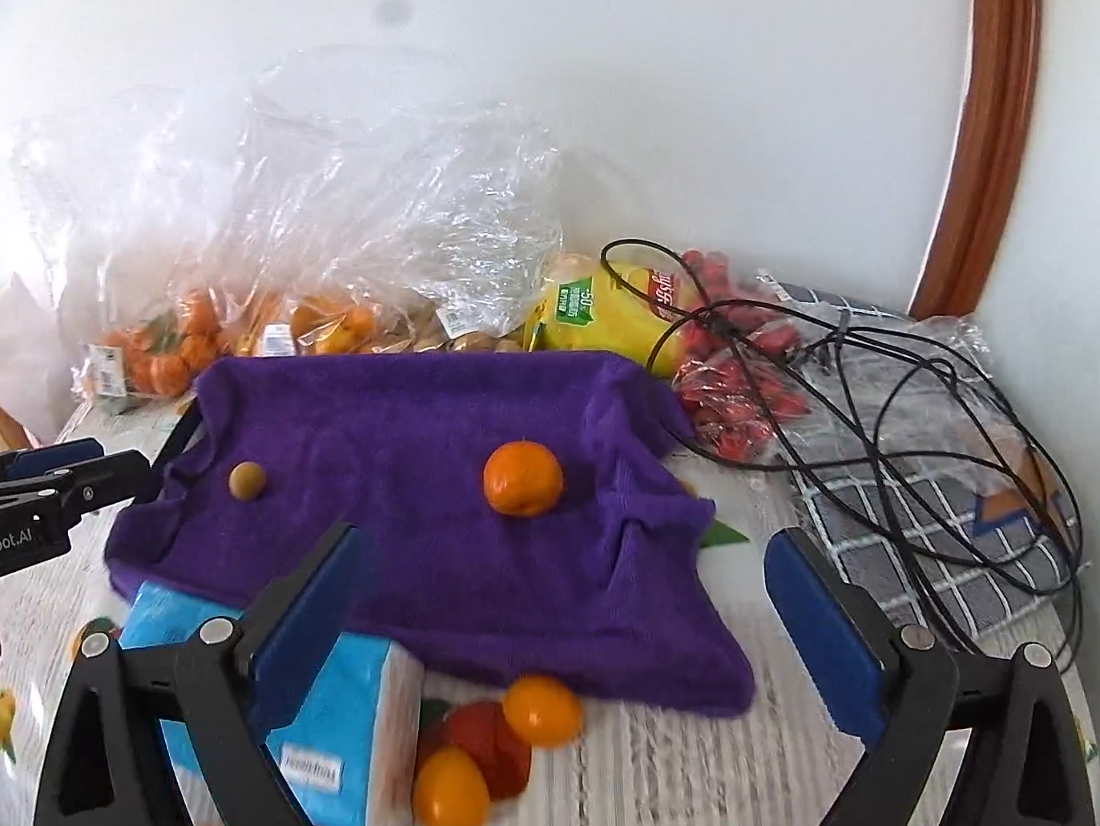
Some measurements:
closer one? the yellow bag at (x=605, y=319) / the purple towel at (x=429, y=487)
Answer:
the purple towel
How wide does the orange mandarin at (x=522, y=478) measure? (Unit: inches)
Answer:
1.8 in
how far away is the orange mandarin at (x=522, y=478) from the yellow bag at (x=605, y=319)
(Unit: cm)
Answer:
15.0 cm
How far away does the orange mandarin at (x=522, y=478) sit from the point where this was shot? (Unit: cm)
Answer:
26.0 cm
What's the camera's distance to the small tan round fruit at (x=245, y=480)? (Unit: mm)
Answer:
270 mm
